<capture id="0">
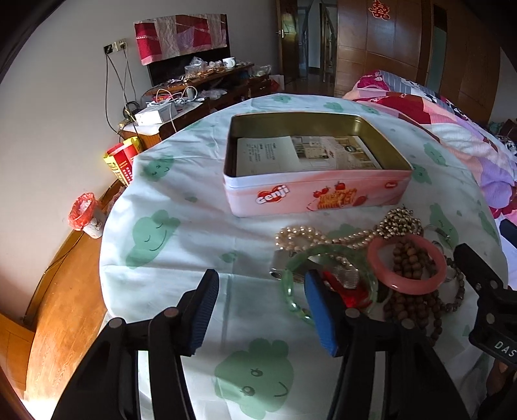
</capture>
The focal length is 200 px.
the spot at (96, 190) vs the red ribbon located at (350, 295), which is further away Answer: the spot at (96, 190)
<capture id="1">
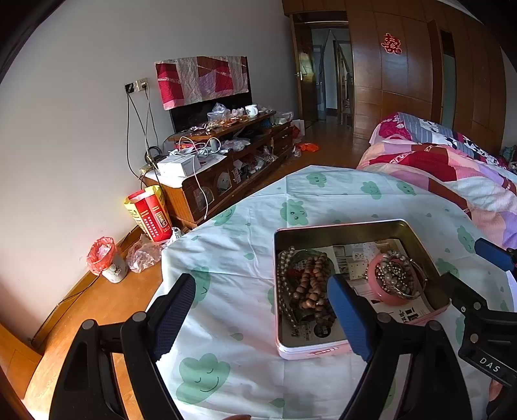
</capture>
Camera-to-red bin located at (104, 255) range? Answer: 87.5 centimetres
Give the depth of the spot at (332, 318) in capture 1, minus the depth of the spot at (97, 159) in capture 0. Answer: -75.7 centimetres
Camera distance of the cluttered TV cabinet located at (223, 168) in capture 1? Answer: 123.2 centimetres
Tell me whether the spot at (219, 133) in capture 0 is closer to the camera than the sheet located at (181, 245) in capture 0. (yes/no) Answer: no
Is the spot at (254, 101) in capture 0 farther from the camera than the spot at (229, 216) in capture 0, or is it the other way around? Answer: the spot at (254, 101) in capture 0
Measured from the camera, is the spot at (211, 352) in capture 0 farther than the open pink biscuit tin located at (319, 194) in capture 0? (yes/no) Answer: no
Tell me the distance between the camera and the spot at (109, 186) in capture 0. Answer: 110.1 centimetres
